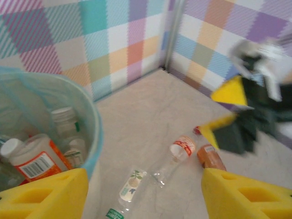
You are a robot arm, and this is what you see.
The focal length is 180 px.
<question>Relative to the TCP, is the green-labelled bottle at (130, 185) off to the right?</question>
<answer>no</answer>
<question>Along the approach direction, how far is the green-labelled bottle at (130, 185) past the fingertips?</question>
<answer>24.0 centimetres</answer>
